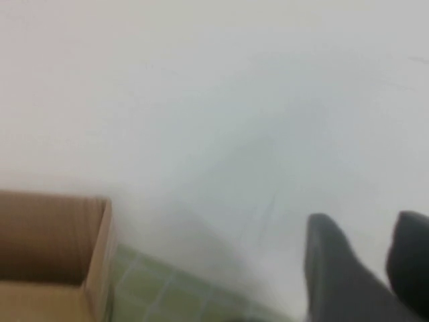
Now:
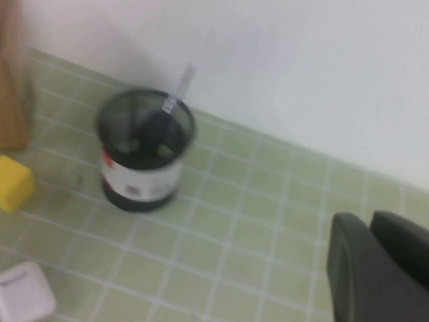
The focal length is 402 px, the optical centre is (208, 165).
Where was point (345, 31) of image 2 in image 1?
out of view
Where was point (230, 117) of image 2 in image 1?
out of view
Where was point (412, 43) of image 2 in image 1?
out of view
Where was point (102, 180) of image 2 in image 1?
out of view
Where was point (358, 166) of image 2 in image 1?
out of view
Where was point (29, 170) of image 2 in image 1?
out of view
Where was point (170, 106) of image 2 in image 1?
out of view
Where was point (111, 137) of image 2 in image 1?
out of view
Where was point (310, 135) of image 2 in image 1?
out of view
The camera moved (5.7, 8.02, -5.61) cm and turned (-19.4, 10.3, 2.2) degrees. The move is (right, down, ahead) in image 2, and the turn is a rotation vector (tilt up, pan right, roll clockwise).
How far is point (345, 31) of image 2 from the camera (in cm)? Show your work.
In image 1: out of view, so can't triangulate
Depth ≈ 38.9 cm
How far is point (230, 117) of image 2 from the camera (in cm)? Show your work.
In image 1: out of view, so can't triangulate
Depth ≈ 52.6 cm
